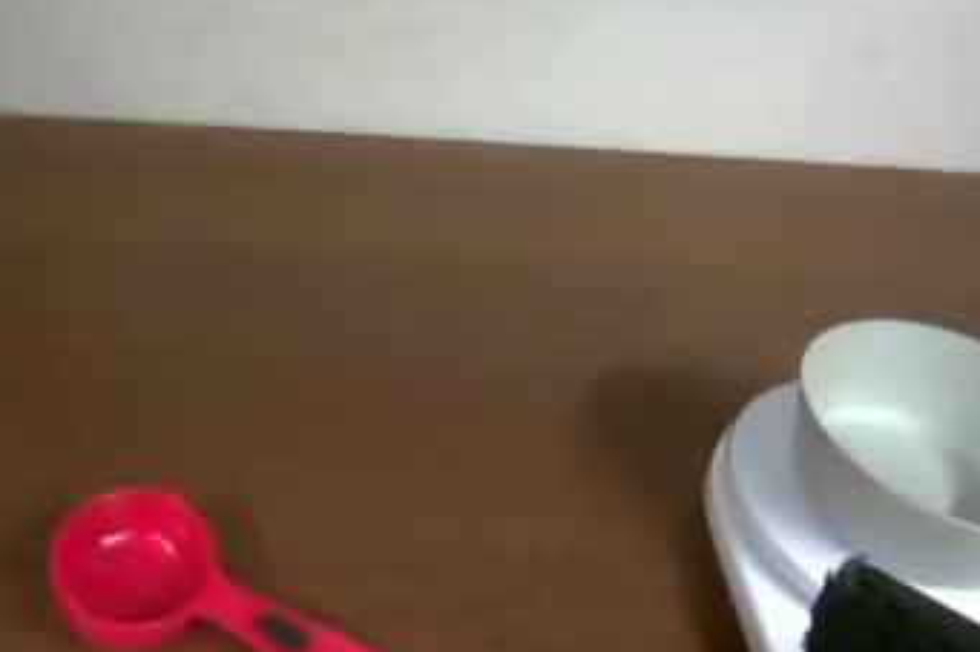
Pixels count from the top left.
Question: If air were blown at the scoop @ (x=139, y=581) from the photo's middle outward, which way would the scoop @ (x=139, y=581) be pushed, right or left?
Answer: left

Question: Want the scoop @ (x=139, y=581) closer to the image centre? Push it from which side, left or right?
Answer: left

